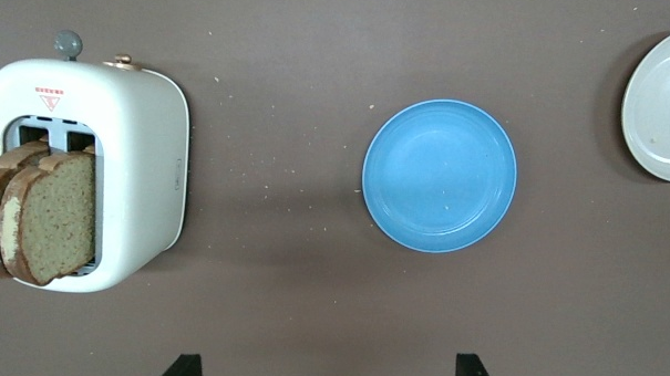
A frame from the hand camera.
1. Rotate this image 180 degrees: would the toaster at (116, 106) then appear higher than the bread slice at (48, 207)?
No
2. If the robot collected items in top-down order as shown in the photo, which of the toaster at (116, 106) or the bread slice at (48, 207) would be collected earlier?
The toaster
